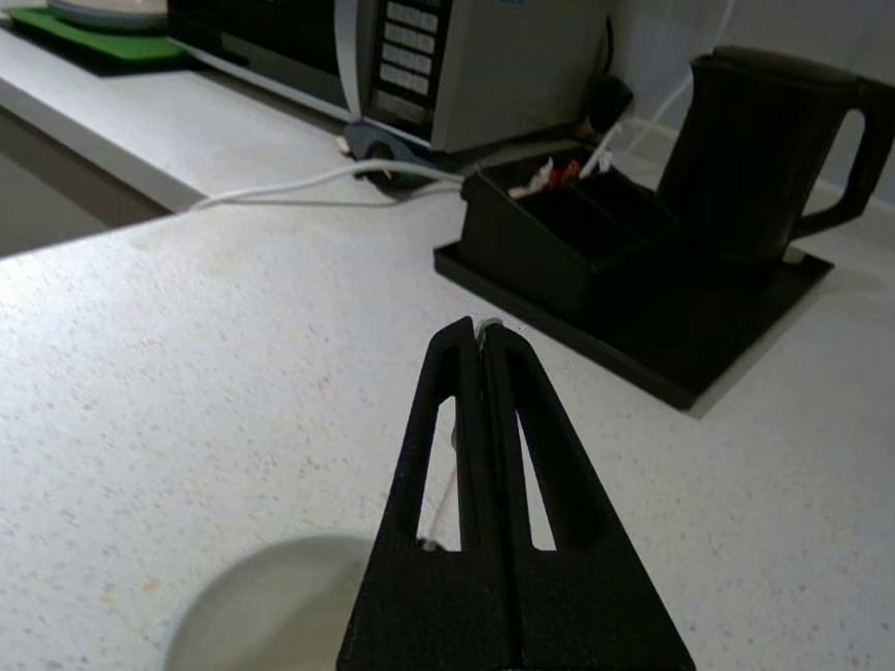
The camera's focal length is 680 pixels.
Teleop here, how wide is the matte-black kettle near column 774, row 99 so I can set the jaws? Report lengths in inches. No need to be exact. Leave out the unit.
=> 7
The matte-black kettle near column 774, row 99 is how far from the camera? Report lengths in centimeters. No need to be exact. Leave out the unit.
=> 54
